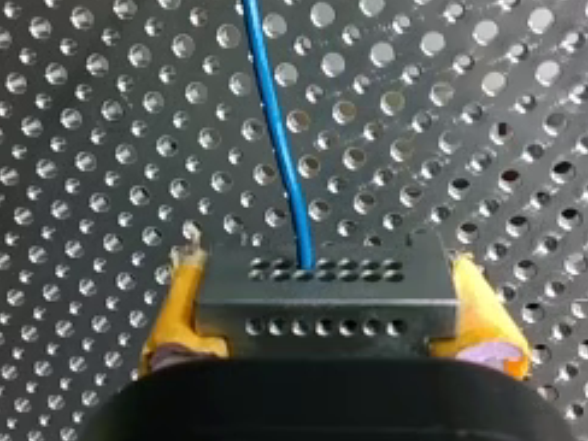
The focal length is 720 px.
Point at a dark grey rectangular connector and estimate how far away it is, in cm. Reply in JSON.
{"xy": [362, 307], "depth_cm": 11.1}
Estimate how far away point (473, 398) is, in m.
0.080
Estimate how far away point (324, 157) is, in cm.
30.4
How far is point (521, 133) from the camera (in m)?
0.285
